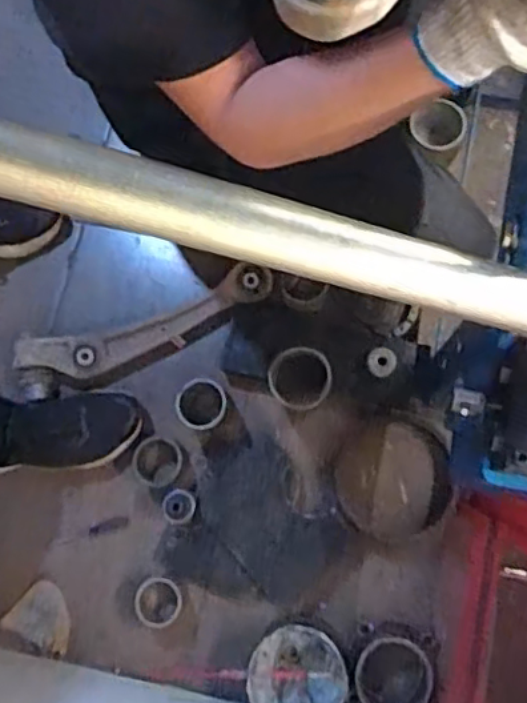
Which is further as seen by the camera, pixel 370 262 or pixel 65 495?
pixel 65 495

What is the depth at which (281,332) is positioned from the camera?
1.07m

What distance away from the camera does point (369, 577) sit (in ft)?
3.29

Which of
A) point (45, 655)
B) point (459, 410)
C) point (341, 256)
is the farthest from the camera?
point (45, 655)

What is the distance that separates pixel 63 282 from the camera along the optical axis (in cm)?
113.6

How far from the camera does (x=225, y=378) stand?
3.553 feet

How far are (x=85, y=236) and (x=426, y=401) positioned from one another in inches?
22.72

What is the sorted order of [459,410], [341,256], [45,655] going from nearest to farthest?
[341,256] → [459,410] → [45,655]

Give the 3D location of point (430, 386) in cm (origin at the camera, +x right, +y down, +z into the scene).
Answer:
(23.3, 4.9, 102.7)

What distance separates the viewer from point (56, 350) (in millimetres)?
1078

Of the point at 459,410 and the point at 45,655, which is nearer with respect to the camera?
the point at 459,410

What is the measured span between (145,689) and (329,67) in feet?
2.62

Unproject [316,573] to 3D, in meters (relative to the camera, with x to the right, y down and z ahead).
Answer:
(0.072, 0.296, 1.016)

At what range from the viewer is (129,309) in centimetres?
112.3

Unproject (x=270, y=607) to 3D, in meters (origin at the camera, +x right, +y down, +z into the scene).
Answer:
(0.012, 0.337, 1.009)

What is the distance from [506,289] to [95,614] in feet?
2.71

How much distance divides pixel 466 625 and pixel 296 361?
0.40 metres

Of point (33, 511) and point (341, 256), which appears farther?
point (33, 511)

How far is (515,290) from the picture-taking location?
0.36 metres

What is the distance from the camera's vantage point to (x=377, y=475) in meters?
1.05

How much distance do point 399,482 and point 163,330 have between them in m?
0.40

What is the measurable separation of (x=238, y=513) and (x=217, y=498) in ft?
0.12

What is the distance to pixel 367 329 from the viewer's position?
106.0 centimetres
